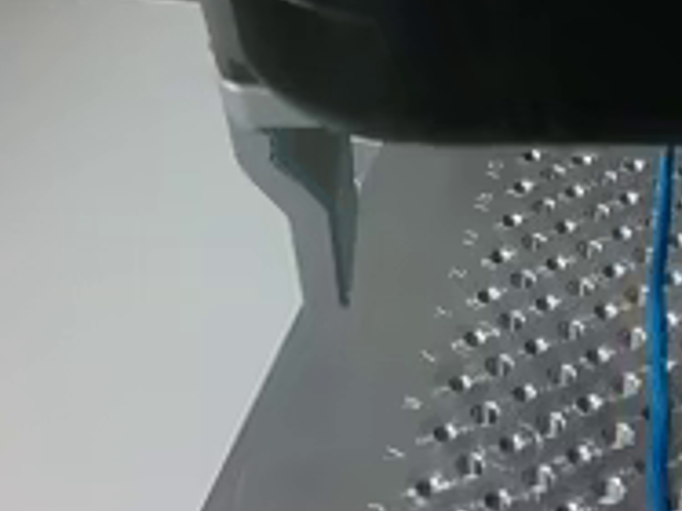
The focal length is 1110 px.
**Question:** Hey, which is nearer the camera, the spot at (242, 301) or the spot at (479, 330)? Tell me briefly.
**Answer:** The spot at (479, 330).

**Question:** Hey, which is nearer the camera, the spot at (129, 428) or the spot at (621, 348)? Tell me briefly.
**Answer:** The spot at (621, 348).

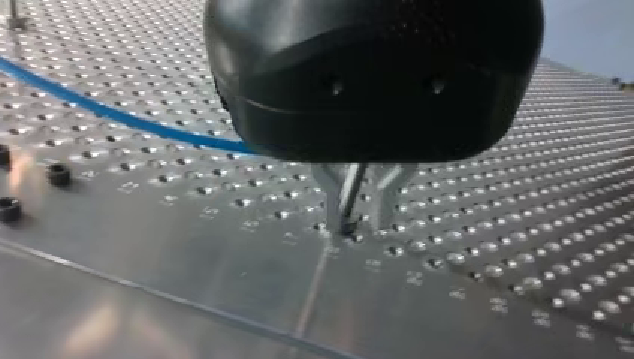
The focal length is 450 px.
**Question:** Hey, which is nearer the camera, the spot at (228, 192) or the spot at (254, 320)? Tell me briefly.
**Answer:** The spot at (254, 320).

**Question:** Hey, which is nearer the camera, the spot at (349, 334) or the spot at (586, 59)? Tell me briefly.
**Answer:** The spot at (349, 334).

